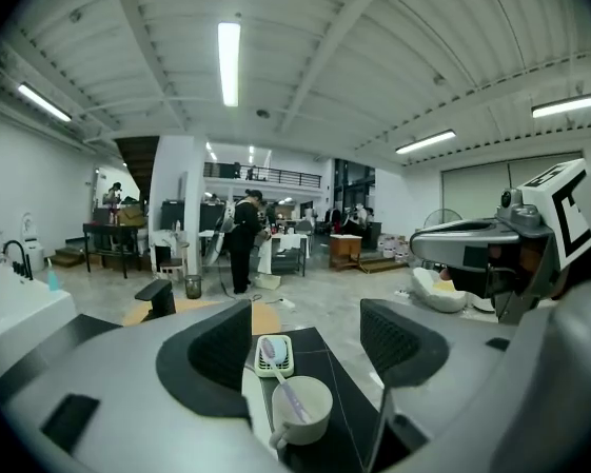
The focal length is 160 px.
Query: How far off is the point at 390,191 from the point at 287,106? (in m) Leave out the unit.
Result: 4.04
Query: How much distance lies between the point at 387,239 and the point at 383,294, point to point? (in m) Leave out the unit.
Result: 2.26
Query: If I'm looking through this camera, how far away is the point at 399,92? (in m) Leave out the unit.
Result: 1.35
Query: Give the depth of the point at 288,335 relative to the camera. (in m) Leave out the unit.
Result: 0.44
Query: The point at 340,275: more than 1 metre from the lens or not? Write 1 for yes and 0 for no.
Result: 1
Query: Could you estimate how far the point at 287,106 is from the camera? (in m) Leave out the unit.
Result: 2.07
